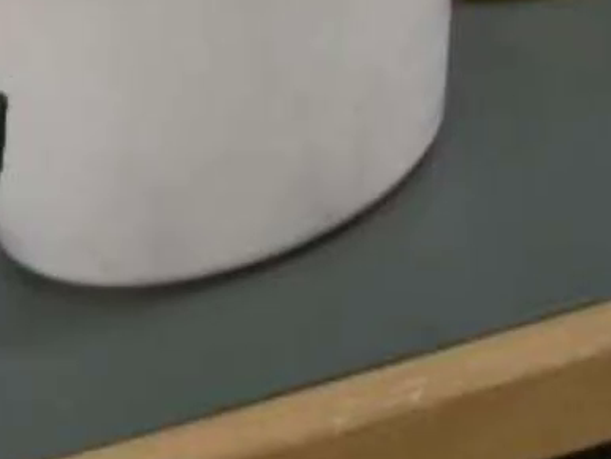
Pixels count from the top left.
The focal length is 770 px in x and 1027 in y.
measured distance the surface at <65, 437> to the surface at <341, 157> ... 10.7 centimeters
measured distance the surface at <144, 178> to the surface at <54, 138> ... 2.9 centimeters
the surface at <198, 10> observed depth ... 21.2 centimeters
